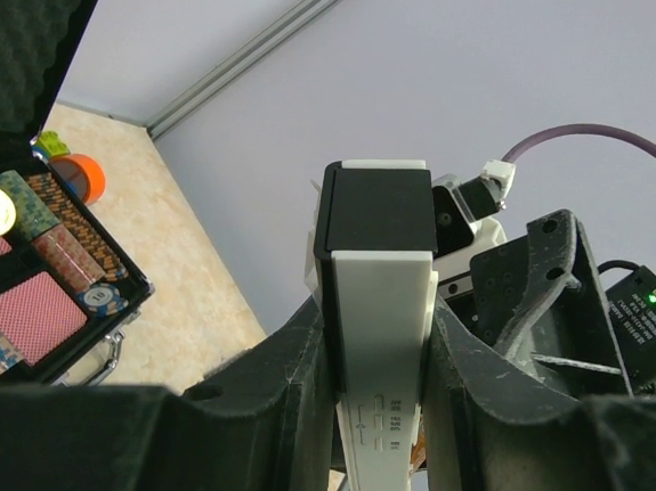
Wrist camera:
| estimated depth of the spot at x=520, y=74 | 31.1in |
| Euclidean the spot at x=418, y=353–the spot at x=67, y=304 | 19.7in |
| the spot at x=528, y=177 camera distance | 31.1in |
| the spot at x=80, y=187 to the spot at x=418, y=353 depth separation | 19.8in |
| distance from camera to the spot at x=333, y=209 | 3.8in |
| measured depth of the spot at x=67, y=304 | 20.5in |
| depth of the spot at x=290, y=376 | 3.3in |
